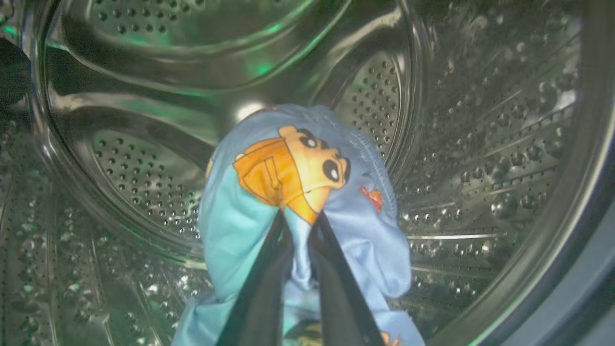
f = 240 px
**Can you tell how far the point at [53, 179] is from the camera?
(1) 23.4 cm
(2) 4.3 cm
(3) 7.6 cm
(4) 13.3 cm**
1

